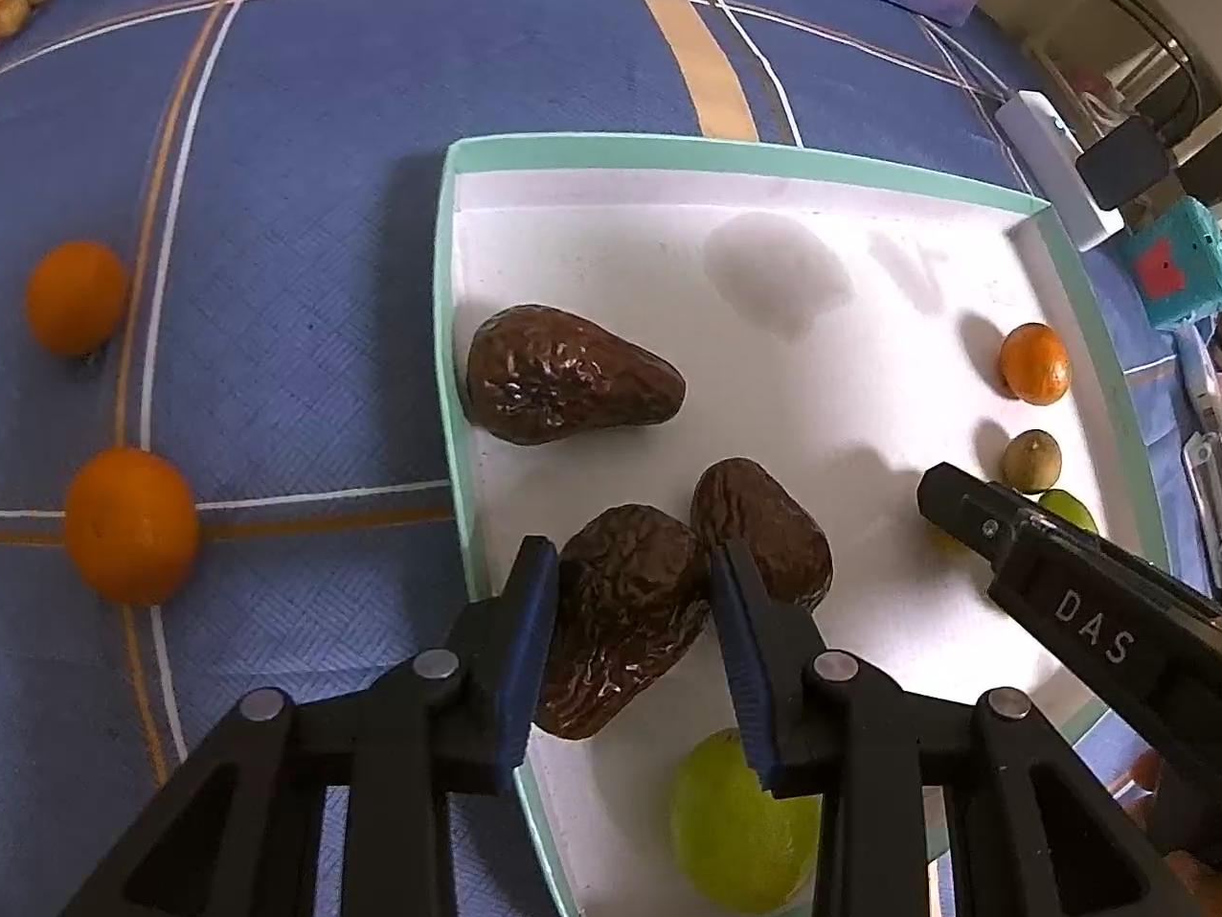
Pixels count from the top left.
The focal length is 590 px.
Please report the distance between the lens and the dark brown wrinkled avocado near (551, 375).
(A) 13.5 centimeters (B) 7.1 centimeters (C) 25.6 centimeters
A
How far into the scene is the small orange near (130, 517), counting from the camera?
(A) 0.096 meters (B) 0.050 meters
A
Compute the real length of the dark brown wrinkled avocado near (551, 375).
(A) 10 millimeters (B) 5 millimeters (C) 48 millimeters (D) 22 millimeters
C
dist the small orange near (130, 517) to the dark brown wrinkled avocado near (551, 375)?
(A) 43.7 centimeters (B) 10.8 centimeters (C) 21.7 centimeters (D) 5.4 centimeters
B
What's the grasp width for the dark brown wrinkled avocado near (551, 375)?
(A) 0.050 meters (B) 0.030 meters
B
